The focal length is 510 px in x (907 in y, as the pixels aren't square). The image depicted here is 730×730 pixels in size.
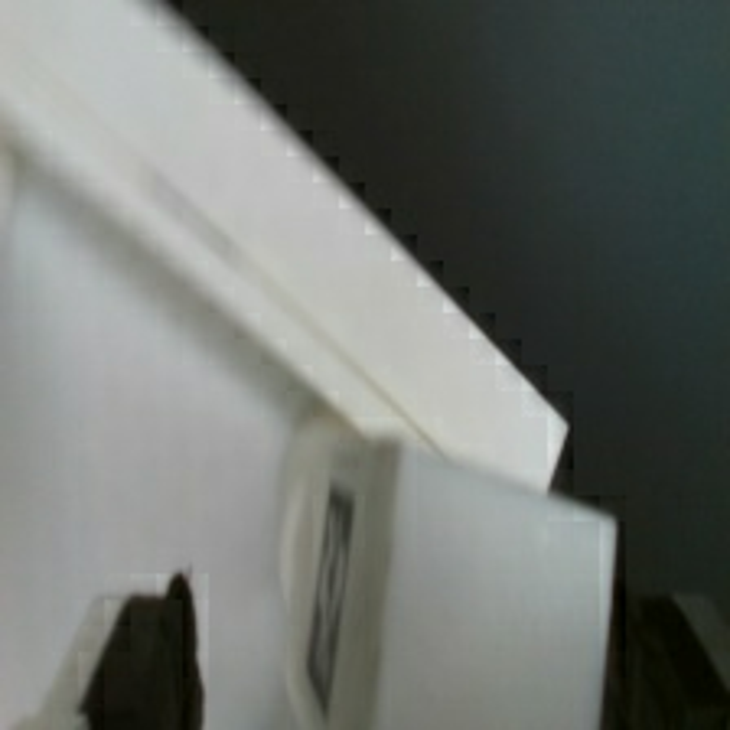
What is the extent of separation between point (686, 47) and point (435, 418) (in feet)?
0.361

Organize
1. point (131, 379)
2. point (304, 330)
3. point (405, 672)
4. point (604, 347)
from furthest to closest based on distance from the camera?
point (604, 347)
point (131, 379)
point (304, 330)
point (405, 672)

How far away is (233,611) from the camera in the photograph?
16.2 centimetres

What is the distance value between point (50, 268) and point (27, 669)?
0.069 metres

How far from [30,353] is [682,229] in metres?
0.202

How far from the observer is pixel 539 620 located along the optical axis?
0.264ft

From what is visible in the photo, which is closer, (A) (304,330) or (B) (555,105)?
(A) (304,330)

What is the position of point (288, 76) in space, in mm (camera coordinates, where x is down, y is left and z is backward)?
(-46, 24, -148)

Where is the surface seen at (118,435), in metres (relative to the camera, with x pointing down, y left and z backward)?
(0.012, 0.073, -0.151)

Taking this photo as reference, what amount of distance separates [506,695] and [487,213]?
100mm

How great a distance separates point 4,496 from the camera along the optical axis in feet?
0.483

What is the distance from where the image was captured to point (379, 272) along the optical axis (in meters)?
0.131

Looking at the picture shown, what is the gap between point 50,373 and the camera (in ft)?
0.477

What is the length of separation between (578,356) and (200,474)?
123 millimetres

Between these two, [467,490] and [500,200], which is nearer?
[467,490]

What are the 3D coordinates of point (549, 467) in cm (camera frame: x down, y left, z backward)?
(1.7, -5.0, -14.3)

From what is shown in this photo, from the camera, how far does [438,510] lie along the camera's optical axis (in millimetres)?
77

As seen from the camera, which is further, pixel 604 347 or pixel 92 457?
pixel 604 347

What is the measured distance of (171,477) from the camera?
155mm

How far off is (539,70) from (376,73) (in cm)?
5.1

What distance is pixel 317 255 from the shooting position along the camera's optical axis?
5.02 inches

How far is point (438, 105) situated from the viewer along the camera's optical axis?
0.156 meters

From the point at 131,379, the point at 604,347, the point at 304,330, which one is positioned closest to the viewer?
the point at 304,330
